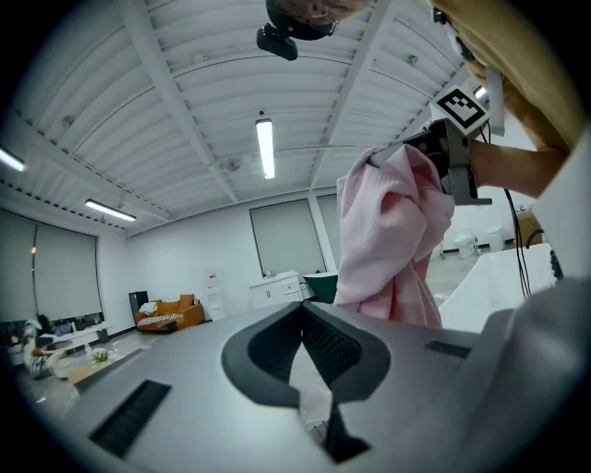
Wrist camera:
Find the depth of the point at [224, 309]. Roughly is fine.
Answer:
106 in
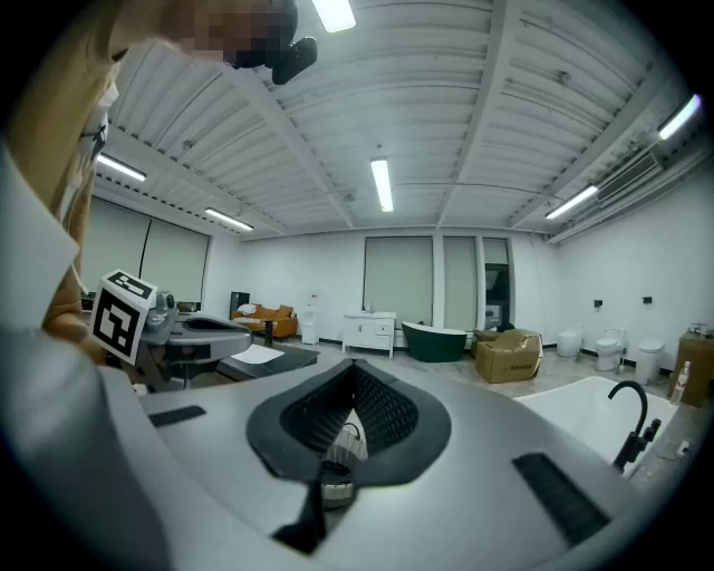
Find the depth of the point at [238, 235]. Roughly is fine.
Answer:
182 in
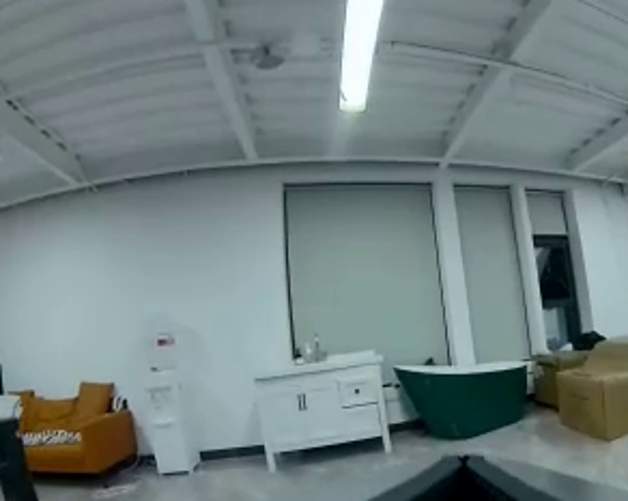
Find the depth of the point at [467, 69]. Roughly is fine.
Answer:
86 in
